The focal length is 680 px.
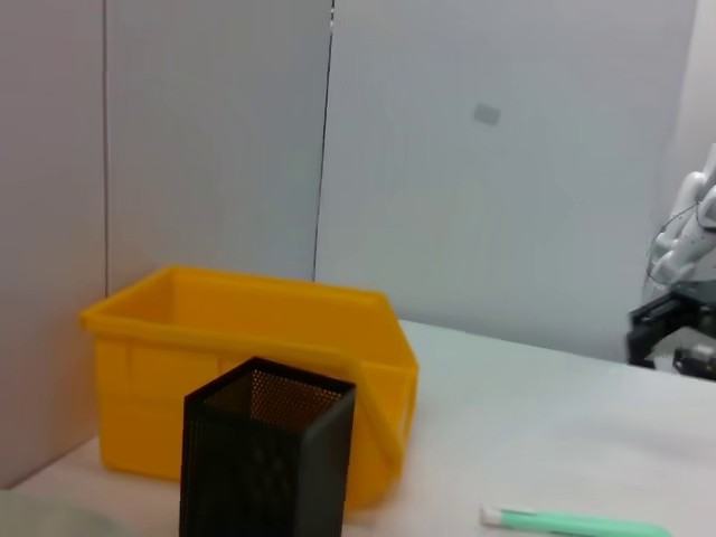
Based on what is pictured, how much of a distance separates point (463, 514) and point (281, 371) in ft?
0.56

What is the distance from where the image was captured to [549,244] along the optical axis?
0.81 metres

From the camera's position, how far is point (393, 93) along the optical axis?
2.695 ft

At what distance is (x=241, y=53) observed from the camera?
0.64 meters

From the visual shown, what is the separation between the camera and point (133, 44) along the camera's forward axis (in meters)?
0.50

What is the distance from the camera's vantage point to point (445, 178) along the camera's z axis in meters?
0.83

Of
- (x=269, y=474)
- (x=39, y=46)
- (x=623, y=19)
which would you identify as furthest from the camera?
(x=623, y=19)

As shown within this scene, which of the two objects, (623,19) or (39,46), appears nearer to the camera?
(39,46)

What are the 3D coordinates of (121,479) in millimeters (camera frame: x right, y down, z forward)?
(-161, 146, 483)

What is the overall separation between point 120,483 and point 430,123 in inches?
21.10

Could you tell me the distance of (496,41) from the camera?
777mm

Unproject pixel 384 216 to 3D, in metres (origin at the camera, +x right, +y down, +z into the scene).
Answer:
(0.043, -0.070, 0.860)

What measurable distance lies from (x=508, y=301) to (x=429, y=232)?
0.13 meters

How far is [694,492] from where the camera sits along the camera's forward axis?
0.52m

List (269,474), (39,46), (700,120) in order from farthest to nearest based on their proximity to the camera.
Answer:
1. (700,120)
2. (39,46)
3. (269,474)

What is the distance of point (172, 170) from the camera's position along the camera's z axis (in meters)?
0.57

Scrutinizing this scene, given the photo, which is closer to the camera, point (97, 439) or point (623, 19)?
point (97, 439)

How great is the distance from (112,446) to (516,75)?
1.897ft

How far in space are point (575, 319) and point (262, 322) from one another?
1.418 ft

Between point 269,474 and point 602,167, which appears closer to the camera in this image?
point 269,474

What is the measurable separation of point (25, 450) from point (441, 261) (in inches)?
20.88

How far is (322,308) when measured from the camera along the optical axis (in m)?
0.56

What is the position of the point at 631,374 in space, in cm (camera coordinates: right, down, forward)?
(30.5, 11.2, 74.7)
